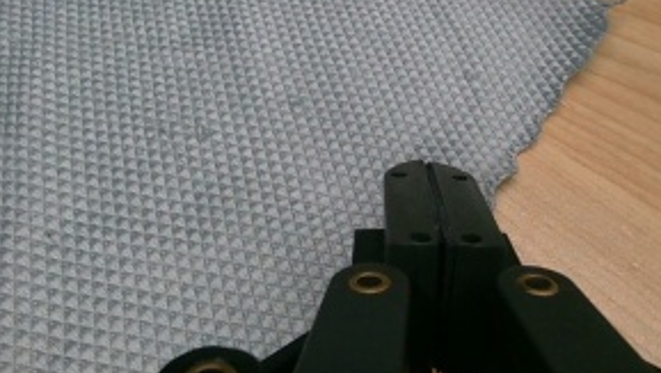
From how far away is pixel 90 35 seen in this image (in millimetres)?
152

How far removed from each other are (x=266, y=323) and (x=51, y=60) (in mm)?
100

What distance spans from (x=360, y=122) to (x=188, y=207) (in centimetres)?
4.8

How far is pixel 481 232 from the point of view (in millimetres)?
77

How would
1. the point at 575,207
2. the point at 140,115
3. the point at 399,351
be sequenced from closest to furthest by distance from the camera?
the point at 399,351
the point at 575,207
the point at 140,115

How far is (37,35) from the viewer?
15.3 centimetres

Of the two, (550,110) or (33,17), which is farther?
(33,17)

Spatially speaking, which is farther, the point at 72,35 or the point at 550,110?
the point at 72,35

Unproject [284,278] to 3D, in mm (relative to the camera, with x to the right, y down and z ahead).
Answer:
(-10, 21, 113)

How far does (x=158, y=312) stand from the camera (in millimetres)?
112

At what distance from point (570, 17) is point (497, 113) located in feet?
0.145

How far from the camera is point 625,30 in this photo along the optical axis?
140 millimetres

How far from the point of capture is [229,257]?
0.383 ft

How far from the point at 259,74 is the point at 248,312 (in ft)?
0.216

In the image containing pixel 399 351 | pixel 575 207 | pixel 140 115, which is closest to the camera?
pixel 399 351

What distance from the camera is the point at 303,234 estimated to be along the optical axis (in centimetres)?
11.8

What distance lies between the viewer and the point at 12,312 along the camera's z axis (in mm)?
114

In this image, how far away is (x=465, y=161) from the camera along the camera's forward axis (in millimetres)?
122

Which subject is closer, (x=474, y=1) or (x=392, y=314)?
(x=392, y=314)

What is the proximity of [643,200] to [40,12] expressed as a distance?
0.178 metres

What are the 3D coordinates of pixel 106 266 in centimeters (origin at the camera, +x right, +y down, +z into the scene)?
(-5.0, 1.8, 11.8)

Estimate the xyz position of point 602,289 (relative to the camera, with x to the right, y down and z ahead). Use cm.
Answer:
(6.1, 2.3, 10.5)
